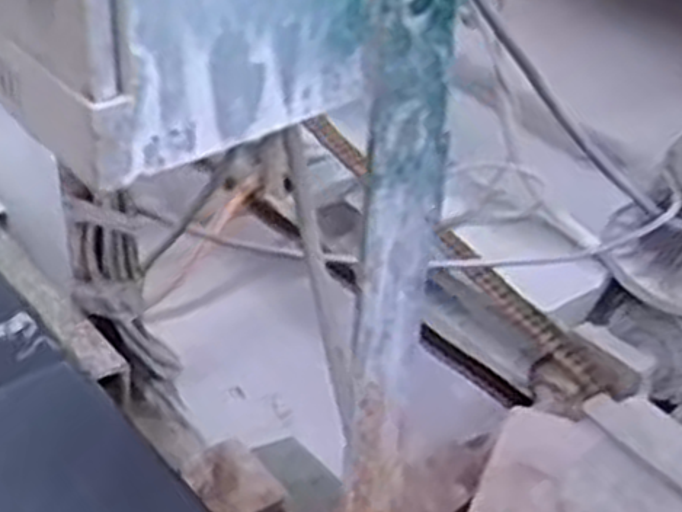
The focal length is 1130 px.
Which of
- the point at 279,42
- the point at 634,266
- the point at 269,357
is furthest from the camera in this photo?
the point at 269,357

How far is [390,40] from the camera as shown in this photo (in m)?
0.56

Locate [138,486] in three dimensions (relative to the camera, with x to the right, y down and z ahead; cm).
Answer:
(-15.0, 17.2, 82.8)

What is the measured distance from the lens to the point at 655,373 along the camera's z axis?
5.844ft

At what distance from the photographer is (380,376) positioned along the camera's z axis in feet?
2.33

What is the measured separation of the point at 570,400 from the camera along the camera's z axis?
165.9 centimetres

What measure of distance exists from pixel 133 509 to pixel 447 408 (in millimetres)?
1077

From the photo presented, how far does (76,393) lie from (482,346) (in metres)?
1.41

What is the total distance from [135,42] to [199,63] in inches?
1.43

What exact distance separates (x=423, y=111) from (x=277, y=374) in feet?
5.22

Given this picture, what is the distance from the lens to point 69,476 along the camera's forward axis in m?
0.82

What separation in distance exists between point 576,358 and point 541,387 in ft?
0.23

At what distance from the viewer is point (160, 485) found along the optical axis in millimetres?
839

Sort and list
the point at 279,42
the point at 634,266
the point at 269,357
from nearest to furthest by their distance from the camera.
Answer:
the point at 279,42 < the point at 634,266 < the point at 269,357

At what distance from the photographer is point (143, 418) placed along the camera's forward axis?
113.9 cm

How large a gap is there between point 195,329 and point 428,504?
3.843 ft

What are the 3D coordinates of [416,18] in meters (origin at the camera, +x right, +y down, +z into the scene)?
(0.036, -0.116, 0.560)

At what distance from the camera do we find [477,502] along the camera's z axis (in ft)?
3.38

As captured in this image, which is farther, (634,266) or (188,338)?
(188,338)

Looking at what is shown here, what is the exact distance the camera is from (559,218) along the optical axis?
283.5cm

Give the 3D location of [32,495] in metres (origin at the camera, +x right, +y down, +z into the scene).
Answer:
(-0.224, 0.175, 0.801)
